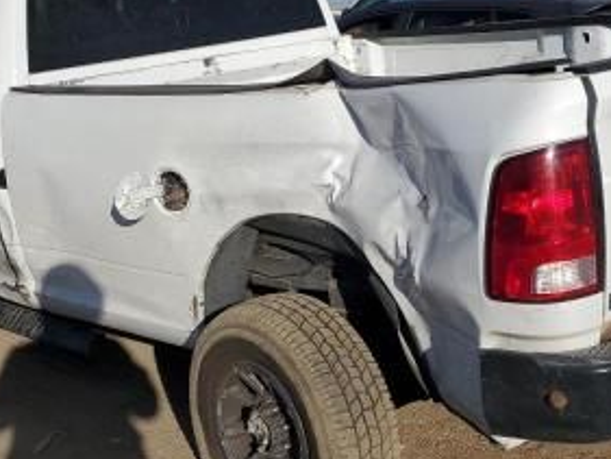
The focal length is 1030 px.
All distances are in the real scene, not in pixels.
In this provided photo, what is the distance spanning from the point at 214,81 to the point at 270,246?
1.28 meters

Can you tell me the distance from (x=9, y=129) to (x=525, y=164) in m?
2.42

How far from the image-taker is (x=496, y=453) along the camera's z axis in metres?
3.99

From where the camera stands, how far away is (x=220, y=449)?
3609 millimetres

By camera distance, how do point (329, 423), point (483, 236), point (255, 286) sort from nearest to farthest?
point (483, 236) → point (329, 423) → point (255, 286)

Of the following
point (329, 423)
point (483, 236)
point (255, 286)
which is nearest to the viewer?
point (483, 236)

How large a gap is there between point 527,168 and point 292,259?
132cm

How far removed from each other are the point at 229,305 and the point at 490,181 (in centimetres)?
137

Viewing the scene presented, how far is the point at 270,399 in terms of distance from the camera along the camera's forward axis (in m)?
3.37

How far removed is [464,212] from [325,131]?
56cm

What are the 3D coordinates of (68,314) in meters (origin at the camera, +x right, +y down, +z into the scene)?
(-0.98, 0.35, 4.33)

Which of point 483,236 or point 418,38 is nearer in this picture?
point 483,236

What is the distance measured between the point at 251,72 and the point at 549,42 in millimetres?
1423

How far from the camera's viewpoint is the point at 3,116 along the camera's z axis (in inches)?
167

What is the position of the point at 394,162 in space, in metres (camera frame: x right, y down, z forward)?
(0.25, -0.19, 2.84)

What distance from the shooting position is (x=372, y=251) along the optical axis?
9.70 feet

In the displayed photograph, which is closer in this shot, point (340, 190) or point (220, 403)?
point (340, 190)

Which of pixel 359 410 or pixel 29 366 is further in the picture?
pixel 29 366

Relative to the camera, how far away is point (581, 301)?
2.61m

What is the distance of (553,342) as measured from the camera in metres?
2.61

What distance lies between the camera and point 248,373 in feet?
11.1

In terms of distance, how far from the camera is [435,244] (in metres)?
2.75

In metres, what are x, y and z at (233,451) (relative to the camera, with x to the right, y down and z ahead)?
(-0.25, 0.77, 3.57)
